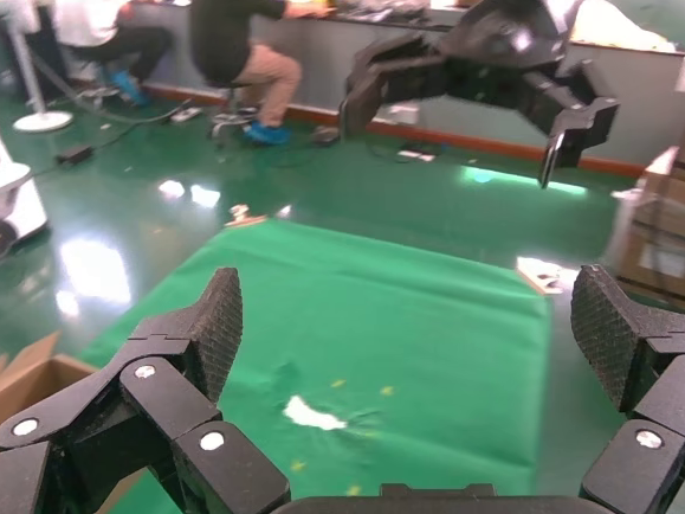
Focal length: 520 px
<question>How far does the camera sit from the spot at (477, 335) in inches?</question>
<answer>28.9 inches</answer>
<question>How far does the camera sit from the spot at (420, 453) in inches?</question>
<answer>22.8 inches</answer>
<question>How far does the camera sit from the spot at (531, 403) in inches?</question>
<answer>25.0 inches</answer>
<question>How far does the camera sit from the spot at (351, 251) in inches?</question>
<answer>35.5 inches</answer>
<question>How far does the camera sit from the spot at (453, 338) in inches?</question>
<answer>28.7 inches</answer>
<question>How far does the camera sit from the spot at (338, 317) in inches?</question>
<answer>30.1 inches</answer>
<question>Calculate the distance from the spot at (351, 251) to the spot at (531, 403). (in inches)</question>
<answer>15.7 inches</answer>
